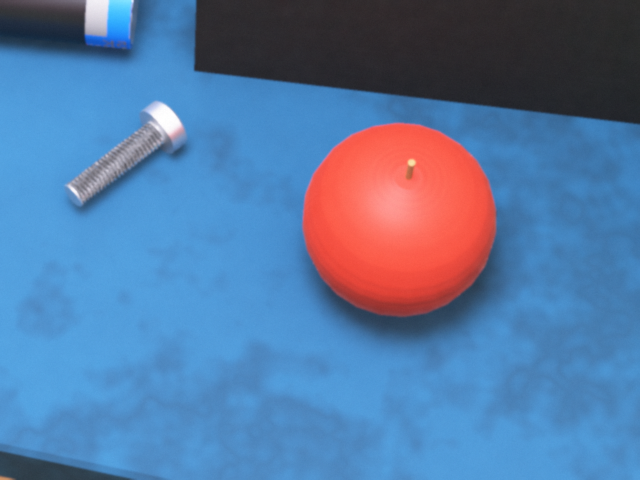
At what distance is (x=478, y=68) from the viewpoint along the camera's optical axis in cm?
78.3

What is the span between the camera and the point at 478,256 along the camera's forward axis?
730 mm

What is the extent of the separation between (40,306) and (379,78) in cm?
15.2

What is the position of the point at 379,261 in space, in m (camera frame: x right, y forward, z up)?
(0.020, 0.717, -0.007)

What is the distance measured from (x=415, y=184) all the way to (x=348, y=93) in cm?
9.7

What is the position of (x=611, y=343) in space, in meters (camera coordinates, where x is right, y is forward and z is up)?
(0.104, 0.764, -0.037)

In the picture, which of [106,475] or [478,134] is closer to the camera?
[106,475]

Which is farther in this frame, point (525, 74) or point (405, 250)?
point (525, 74)

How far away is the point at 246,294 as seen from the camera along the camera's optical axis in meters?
0.763

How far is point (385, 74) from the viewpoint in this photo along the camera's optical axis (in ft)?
2.600

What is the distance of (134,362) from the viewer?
74.9cm

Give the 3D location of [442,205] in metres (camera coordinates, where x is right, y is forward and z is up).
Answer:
(0.041, 0.717, 0.012)

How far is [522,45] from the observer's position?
2.513 ft

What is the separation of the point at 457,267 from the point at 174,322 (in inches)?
4.15

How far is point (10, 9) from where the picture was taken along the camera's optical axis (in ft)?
2.559

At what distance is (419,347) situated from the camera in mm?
759

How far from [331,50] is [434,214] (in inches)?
3.78

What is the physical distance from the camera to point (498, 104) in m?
0.804

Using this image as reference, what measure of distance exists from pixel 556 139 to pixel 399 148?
9.8 centimetres
